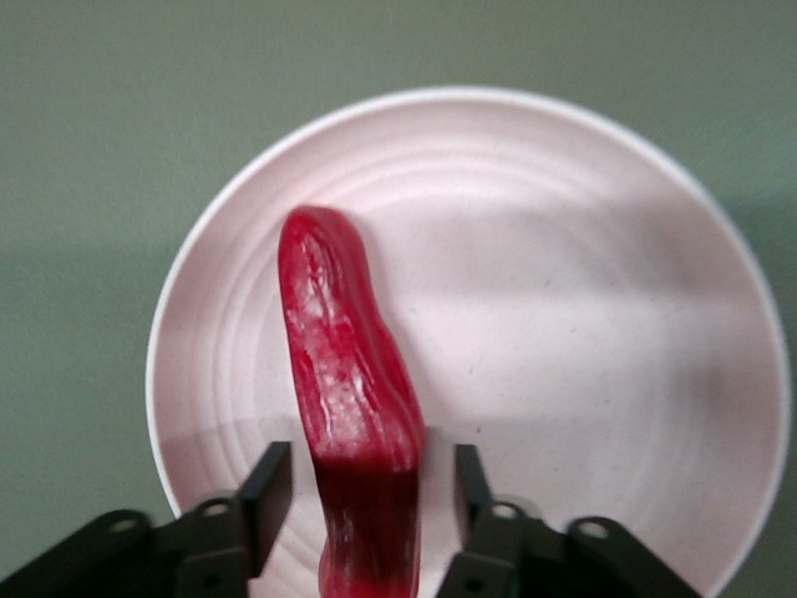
Measured sideways from the fingers, the position of the pink plate @ (598, 312) is 8 centimeters to the right.
The camera sees the pink plate @ (598, 312) at a depth of 16 centimeters.
For the fingers to point right at the pink plate @ (598, 312), the wrist-cam view says move up.
